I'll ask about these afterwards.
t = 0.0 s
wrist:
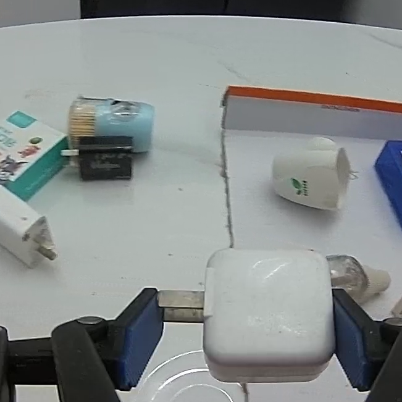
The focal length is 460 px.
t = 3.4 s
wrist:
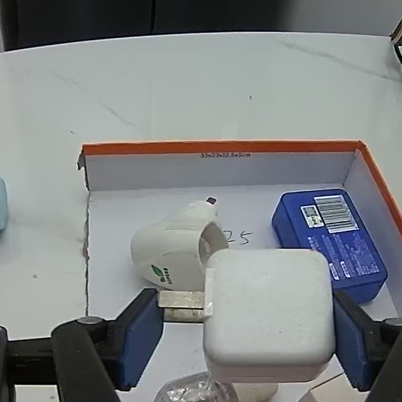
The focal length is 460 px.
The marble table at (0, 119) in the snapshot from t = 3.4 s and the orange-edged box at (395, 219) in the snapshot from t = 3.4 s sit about 37.2 centimetres from each other.
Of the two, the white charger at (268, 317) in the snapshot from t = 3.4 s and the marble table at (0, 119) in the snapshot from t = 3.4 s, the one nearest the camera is the white charger.
